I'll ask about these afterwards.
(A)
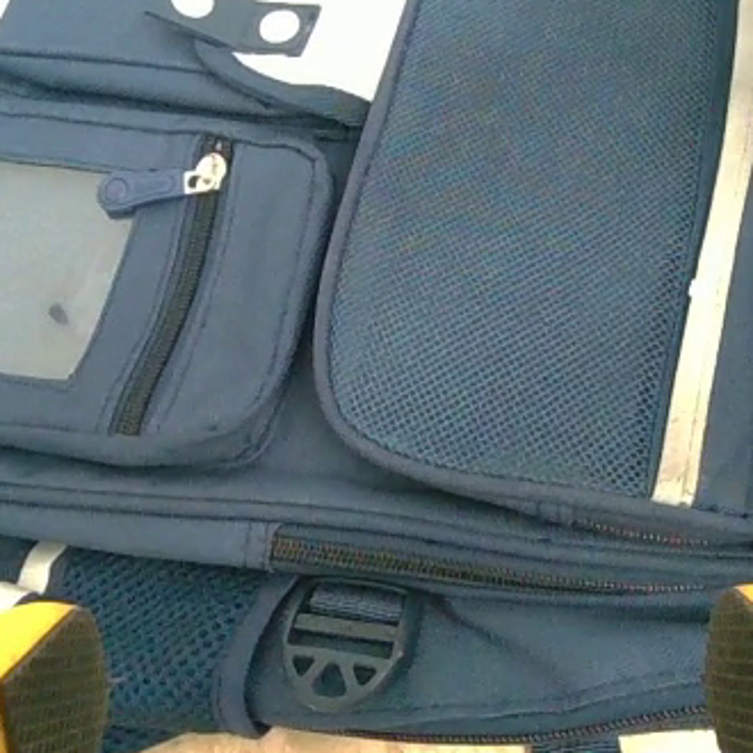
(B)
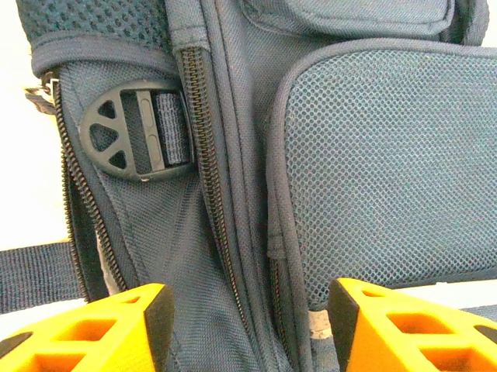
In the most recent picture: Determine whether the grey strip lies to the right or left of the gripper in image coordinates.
left
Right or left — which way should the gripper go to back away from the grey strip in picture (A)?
left
